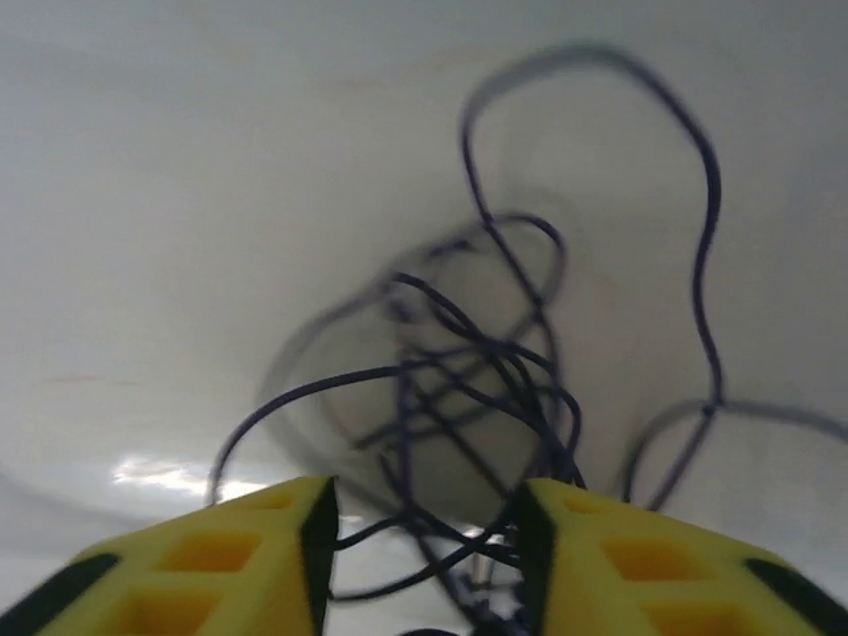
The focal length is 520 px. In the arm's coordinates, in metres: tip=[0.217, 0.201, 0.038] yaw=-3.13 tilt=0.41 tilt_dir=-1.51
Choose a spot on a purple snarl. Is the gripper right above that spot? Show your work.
Purple snarl: at (451, 384)
Where the gripper would land: (430, 461)
Offset right in the picture ≈ 0.004 m
Offset up in the picture ≈ 0.018 m
Picture right, in the arm's axes = (cos(yaw), sin(yaw)) = (cos(-3.13), sin(-3.13)) = (-1.000, -0.012)
Picture up, in the arm's axes = (-sin(yaw), cos(yaw)) = (0.012, -1.000)
Move = offset right · picture right + offset up · picture up = 0.004 · (-1.000, -0.012) + 0.018 · (0.012, -1.000) = (-0.004, -0.018) m
New position = tip + move = (0.217, 0.201) + (-0.004, -0.018) = (0.213, 0.183) m
Length of the move = √((-0.004)² + (-0.018)²) = 0.018 m
Lined up (within 0.02 m)? 0.018 < 0.02, so yes
